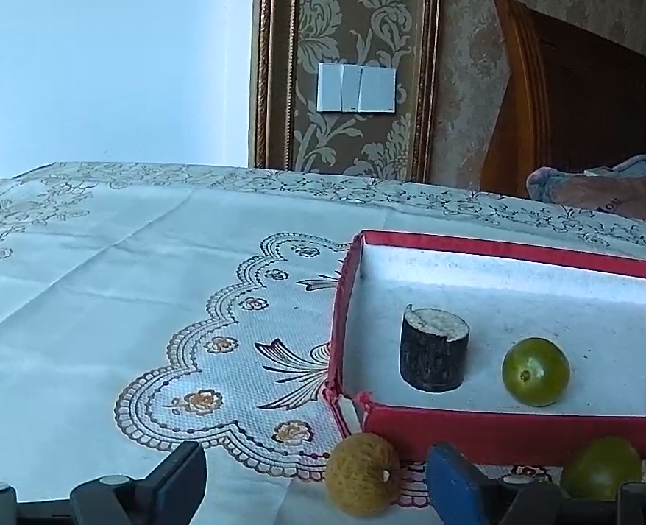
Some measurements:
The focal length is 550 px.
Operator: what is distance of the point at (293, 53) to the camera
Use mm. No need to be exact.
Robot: roughly 908 millimetres
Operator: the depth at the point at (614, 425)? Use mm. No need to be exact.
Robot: roughly 194 millimetres
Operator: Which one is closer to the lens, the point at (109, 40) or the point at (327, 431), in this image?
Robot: the point at (327, 431)
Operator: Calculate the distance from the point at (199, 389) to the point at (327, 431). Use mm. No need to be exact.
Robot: roughly 67 millimetres
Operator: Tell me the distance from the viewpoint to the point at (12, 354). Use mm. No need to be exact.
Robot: roughly 267 millimetres
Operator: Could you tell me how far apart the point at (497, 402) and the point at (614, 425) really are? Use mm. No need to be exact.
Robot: roughly 70 millimetres
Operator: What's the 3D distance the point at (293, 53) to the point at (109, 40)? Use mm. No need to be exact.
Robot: roughly 311 millimetres
